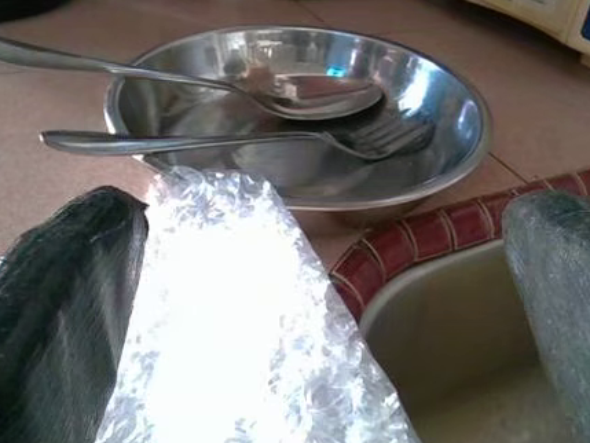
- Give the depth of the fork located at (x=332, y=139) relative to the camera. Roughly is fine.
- 26 cm.
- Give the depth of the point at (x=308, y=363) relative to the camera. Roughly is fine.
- 12 cm.
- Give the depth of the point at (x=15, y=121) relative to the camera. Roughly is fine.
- 27 cm.
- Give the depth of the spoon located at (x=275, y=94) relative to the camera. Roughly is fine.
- 28 cm.
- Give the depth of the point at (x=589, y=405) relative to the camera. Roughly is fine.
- 8 cm.
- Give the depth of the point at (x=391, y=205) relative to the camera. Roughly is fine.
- 19 cm.
